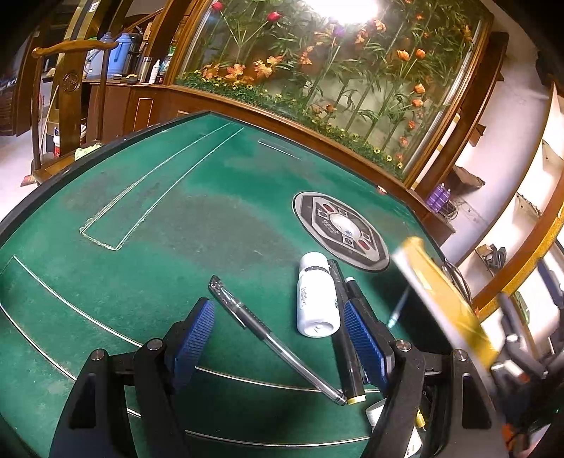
Pixel column 362, row 121 is how far from the camera? Give it in centimeters.
Answer:
119.9 cm
Pixel column 371, row 290 is how far from the camera? Give it in centimeters.
Answer:
25.4 cm
Pixel column 261, row 278 is how far from the camera? Give it in centimeters.
Answer:
19.7 cm
Pixel column 256, row 202 is how far from the camera? Give it in centimeters.
Answer:
29.0 cm
Pixel column 243, row 187 is how far from the camera? Give it in centimeters.
Answer:
30.5 cm
Pixel column 101, row 268 is how far from the camera? Give it in centimeters.
Answer:
12.8 cm
